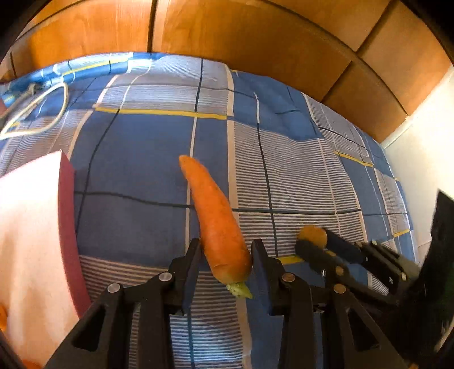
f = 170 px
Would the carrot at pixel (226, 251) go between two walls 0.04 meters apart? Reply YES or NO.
YES
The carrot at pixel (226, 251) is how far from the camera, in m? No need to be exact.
0.10
